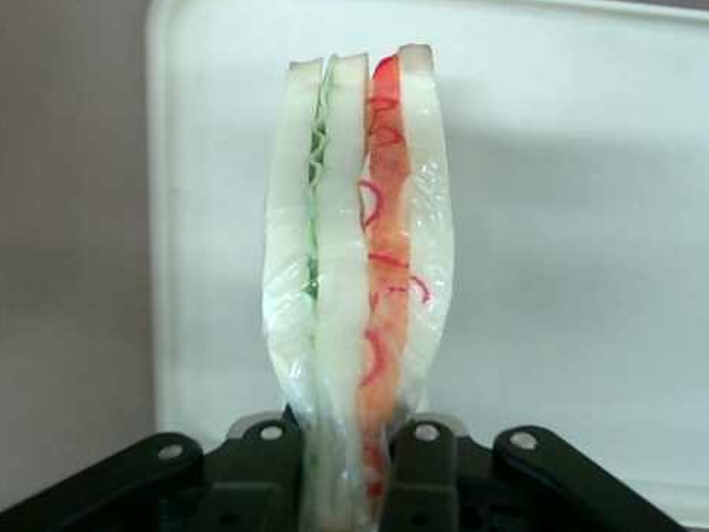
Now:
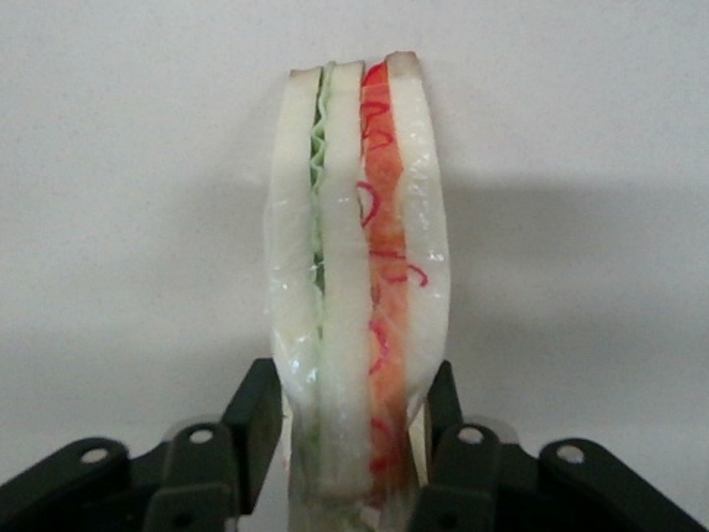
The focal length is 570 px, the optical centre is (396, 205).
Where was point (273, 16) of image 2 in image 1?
[555, 72]
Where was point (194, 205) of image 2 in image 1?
[470, 211]
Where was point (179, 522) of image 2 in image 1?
on the gripper
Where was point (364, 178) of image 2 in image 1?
moved
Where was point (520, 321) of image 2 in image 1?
[705, 317]
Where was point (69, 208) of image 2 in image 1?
hidden
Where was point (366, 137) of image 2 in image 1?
moved
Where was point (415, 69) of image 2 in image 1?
moved
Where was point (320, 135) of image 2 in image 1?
moved
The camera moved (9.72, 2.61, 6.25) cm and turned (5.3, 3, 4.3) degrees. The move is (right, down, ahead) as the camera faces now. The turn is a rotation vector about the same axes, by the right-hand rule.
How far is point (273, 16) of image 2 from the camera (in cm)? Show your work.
In image 1: (555, 72)
Lens distortion: small
With the camera's turn undone = (555, 72) rotated by (-5.3, -3, -4.3) degrees = (513, 118)
Disparity in x = 513 - 273 = 240 px
Pixels from centre = 513 - 396 = 117 px
Depth = (focal length * move right - pixels from centre * move ahead) / disparity = (570 * 9.72 - 117 * 6.25) / 240 = (5540.4 - 731.25) / 240 = 4809.15 / 240 = 20.0 cm
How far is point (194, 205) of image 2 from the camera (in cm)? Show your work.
In image 1: (470, 211)
Lens distortion: small
With the camera's turn undone = (470, 211) rotated by (-5.3, -3, -4.3) degrees = (442, 259)
Disparity in x = 442 - 194 = 248 px
Pixels from centre = 442 - 396 = 46 px
Depth = (focal length * move right - pixels from centre * move ahead) / disparity = (570 * 9.72 - 46 * 6.25) / 248 = (5540.4 - 287.5) / 248 = 5252.9 / 248 = 21.2 cm
